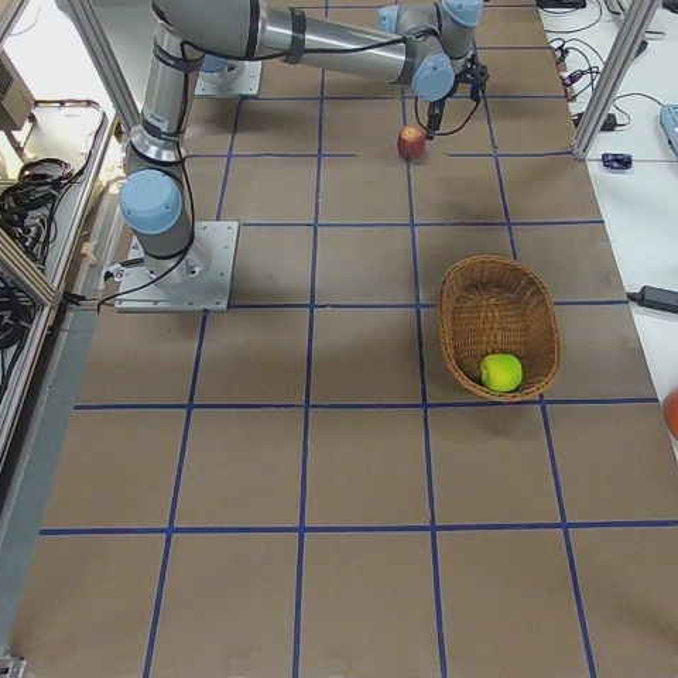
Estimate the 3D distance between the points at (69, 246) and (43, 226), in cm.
14.0
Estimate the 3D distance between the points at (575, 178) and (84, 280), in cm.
194.0
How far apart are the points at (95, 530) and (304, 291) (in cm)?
62.8
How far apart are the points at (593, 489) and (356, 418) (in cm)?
46.7
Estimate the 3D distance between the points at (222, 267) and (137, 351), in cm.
26.6
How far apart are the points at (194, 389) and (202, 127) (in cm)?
80.0
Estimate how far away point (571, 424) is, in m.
1.036
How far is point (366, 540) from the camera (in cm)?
93.6
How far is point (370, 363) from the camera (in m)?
1.112
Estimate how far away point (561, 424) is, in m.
1.036
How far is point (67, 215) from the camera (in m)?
2.178
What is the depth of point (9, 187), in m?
2.216
